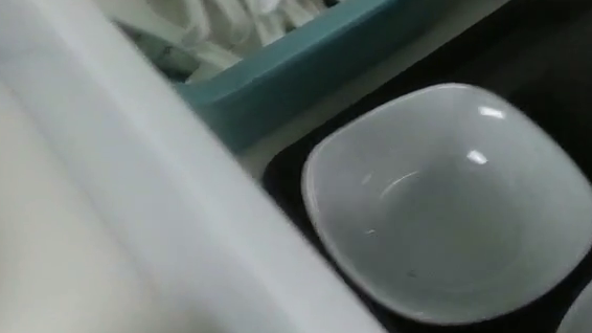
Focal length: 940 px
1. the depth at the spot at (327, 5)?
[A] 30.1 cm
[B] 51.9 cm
B
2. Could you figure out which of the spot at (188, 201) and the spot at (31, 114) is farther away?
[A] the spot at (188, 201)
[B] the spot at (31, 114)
B
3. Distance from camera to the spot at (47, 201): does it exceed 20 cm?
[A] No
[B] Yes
B
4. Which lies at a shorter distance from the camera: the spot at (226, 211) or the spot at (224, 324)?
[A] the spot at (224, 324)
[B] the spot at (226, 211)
B
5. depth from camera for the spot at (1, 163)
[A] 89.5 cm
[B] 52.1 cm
B
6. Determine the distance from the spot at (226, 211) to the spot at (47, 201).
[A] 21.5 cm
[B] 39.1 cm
A
